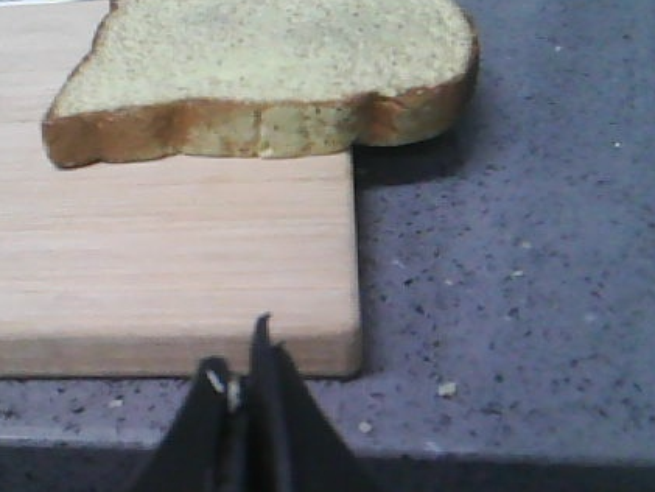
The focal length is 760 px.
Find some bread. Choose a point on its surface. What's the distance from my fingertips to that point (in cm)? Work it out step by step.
Where the fingertips would meet: pixel (251, 413), depth: about 11.7 cm
Bread: pixel (276, 69), depth: about 26.6 cm
Ahead = object depth - fingertip depth = 26.6 - 11.7 = 14.9 cm
Right of the fingertips: about 1.3 cm
Down from the fingertips: about -7.8 cm
Straight-line distance = sqrt(ahead^2 + right^2 + down^2) = sqrt(14.9^2 + 1.3^2 + (-7.8)^2) = 16.9 cm
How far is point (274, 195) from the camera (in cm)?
23.1
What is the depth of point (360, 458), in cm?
17.0
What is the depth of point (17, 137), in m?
0.28
